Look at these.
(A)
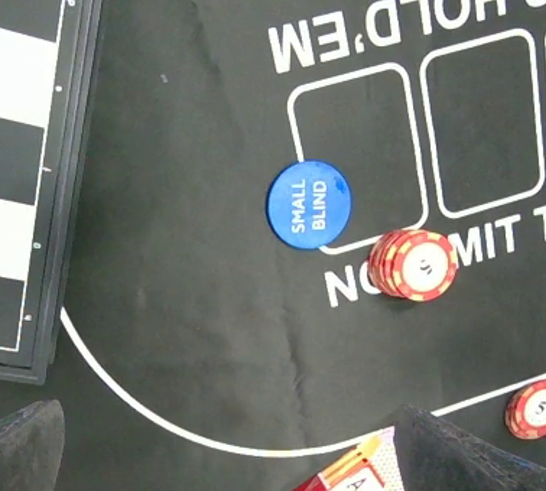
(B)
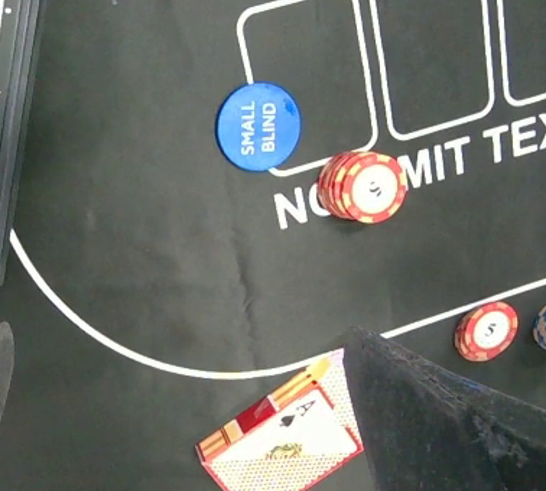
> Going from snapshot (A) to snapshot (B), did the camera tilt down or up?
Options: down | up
down
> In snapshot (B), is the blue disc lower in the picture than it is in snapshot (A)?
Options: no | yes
no
